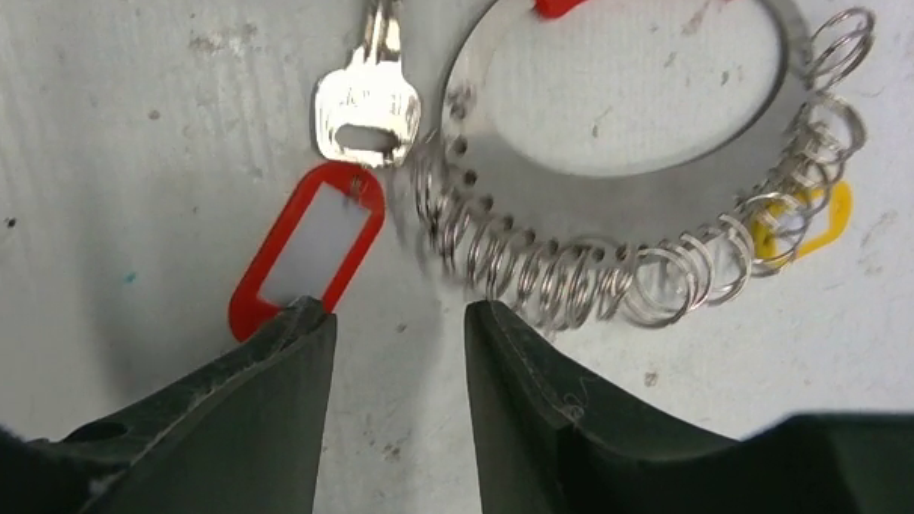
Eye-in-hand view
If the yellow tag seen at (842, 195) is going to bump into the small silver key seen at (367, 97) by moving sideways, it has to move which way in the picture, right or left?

Left.

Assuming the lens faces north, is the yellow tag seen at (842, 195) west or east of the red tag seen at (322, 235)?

East.

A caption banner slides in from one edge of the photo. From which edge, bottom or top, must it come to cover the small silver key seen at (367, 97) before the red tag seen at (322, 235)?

Top.

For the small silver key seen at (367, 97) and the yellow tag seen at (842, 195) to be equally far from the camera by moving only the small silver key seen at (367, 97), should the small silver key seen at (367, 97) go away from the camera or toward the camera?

Away from the camera.

